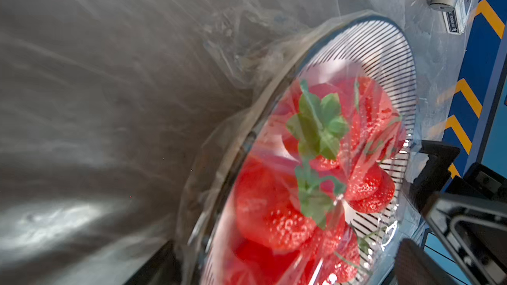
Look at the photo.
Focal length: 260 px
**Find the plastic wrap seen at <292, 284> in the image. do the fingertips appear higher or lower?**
higher

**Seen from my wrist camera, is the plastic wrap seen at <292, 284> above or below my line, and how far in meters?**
down 0.020

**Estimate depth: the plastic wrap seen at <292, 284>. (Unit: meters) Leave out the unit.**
0.106

